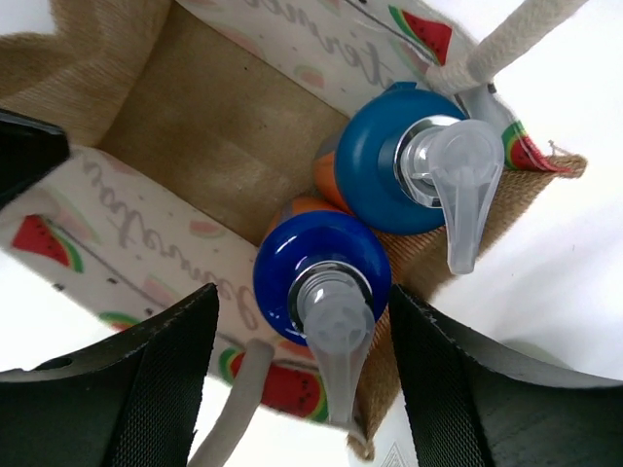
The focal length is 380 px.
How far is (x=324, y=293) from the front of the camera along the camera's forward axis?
0.371 feet

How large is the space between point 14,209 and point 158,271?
0.195 ft

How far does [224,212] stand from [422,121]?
0.611 ft

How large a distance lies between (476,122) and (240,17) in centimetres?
16.9

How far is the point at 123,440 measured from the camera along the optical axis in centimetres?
7.2

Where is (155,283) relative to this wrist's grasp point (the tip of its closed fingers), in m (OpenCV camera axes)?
(-0.064, 0.000, 0.015)

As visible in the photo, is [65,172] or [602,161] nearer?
[65,172]

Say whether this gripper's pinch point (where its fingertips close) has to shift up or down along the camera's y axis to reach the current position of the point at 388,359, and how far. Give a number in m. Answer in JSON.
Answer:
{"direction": "down", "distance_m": 0.028}

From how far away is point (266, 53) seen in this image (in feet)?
0.79

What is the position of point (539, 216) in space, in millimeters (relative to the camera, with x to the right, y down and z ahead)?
(178, -16, 296)

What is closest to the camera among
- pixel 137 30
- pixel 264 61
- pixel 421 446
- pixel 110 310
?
pixel 421 446

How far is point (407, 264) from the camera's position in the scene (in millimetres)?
153

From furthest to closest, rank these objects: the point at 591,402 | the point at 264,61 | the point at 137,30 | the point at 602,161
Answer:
the point at 602,161 > the point at 264,61 > the point at 137,30 > the point at 591,402

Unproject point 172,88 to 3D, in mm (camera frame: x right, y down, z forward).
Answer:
(-94, -101, 257)

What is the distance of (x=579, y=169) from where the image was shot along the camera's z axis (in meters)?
0.13

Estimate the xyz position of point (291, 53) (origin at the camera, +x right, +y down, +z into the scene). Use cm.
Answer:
(-1.2, -10.8, 22.4)

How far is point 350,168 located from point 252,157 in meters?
0.14

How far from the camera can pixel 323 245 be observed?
14.4 centimetres

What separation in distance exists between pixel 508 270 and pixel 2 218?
315 mm

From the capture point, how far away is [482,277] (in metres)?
0.30

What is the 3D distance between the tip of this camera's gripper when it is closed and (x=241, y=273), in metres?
0.08

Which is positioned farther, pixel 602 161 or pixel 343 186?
pixel 602 161

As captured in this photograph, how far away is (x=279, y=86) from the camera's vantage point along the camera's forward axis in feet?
0.86

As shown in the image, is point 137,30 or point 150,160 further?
point 150,160

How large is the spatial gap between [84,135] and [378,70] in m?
0.16

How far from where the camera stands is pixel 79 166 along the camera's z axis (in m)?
0.18

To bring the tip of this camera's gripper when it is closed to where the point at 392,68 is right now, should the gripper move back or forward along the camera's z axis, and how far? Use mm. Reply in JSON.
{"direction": "forward", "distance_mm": 27}
